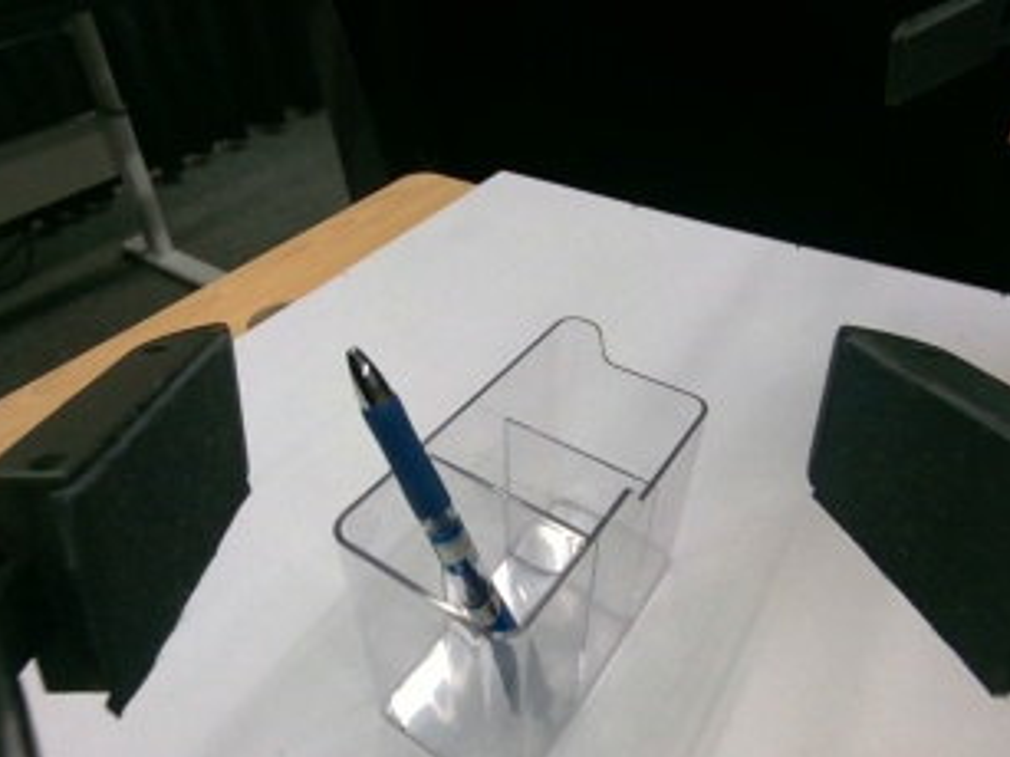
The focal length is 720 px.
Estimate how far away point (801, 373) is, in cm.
39.4
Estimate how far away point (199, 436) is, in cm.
8.5
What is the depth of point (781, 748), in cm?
24.2
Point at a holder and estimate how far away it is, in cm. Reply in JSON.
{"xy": [560, 452], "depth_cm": 25.0}
